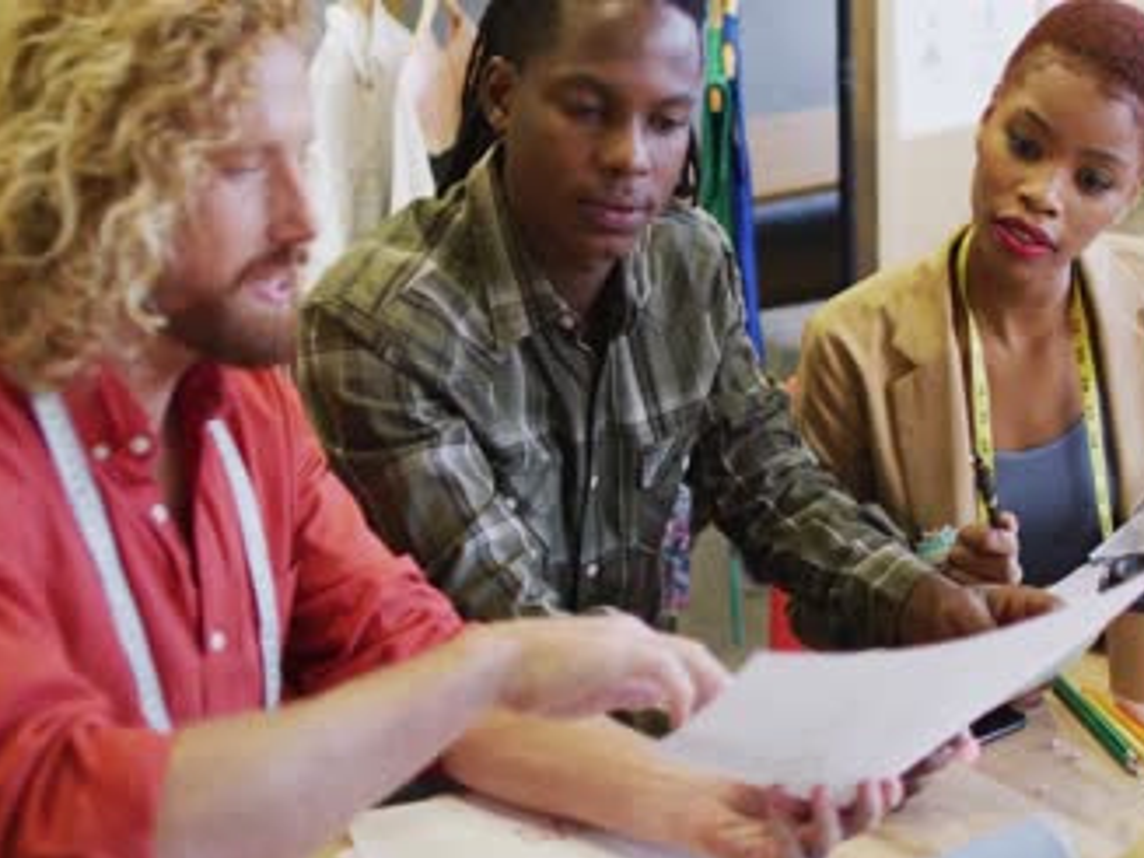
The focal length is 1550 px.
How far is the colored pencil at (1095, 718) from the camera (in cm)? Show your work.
Opposite edges: (1054, 678), (1138, 768)
Physical size across the line of sight ≈ 10.9 cm
Size in the image = √((1138 − 1054)² + (768 − 678)²) = 123 px
Distance from the camera = focal length × physical size ÷ size in the image = 1550 × 10.9 ÷ 123 = 137.4 cm
